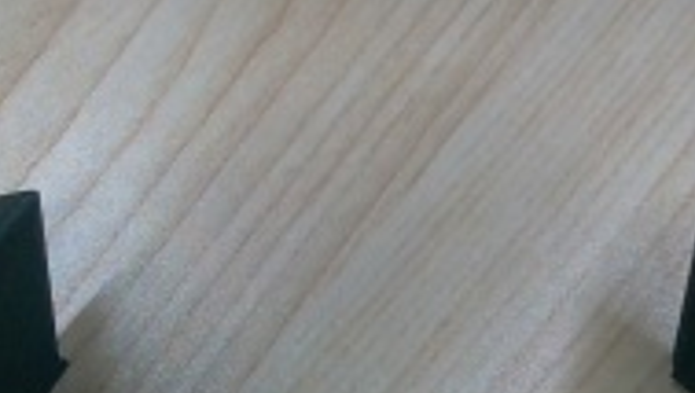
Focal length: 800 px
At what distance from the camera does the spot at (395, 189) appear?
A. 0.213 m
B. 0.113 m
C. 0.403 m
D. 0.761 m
B.
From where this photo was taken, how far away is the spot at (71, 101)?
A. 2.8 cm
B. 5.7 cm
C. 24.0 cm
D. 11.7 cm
D.
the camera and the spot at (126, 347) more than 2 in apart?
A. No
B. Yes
B.
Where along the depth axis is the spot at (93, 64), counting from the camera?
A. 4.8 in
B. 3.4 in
A.
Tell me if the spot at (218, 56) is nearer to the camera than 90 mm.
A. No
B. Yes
A.
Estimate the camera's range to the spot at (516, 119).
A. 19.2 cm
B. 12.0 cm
B.
